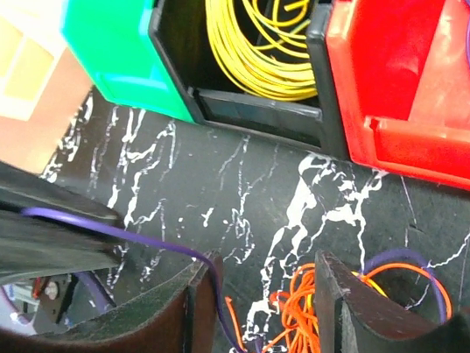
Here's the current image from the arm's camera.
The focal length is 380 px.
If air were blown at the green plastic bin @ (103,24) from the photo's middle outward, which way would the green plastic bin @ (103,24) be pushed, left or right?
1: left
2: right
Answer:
1
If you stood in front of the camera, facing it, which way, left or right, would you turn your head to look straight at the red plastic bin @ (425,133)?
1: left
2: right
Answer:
1
